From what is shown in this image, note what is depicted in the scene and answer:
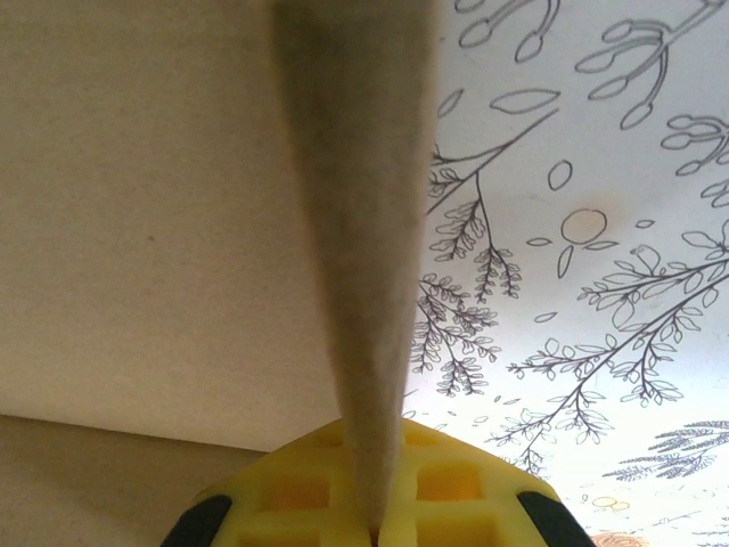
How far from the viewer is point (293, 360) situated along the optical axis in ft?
0.41

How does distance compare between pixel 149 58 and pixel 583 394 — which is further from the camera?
pixel 583 394

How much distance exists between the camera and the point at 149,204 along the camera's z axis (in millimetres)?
102

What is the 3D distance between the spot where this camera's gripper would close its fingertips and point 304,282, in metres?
0.04

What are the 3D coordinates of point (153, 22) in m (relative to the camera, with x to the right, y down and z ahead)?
(-0.039, -0.045, 0.079)

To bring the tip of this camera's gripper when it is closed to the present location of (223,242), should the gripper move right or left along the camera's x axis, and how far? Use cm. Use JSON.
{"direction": "left", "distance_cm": 3.5}

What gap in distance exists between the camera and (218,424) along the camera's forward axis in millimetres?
146

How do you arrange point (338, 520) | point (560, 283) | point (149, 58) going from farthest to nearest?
point (560, 283)
point (149, 58)
point (338, 520)

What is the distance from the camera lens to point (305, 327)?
0.12 meters

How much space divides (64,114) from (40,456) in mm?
125

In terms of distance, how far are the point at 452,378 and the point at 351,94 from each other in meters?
0.09

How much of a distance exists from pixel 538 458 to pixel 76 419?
0.528ft

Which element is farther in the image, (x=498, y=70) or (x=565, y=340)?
(x=565, y=340)

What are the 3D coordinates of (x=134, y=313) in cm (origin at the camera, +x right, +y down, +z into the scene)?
(-6.4, 1.1, 12.2)

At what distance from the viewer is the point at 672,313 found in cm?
10.5

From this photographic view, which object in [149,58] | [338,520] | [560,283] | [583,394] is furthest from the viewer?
[583,394]

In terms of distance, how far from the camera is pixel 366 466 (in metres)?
0.07

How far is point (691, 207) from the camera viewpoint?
0.286 feet

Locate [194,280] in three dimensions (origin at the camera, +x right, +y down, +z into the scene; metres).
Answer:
(-0.045, 0.002, 0.114)

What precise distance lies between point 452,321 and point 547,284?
0.085ft

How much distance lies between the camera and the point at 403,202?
9.2 cm

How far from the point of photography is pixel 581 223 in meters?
0.09

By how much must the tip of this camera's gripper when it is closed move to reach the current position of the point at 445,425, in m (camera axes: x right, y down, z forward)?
(0.025, 0.016, 0.058)

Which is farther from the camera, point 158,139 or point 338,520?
point 158,139

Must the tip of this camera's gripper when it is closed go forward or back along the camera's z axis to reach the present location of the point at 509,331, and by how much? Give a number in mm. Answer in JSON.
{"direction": "forward", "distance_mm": 24}

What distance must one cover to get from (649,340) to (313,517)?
9.5 centimetres

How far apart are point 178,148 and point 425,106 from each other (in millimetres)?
52
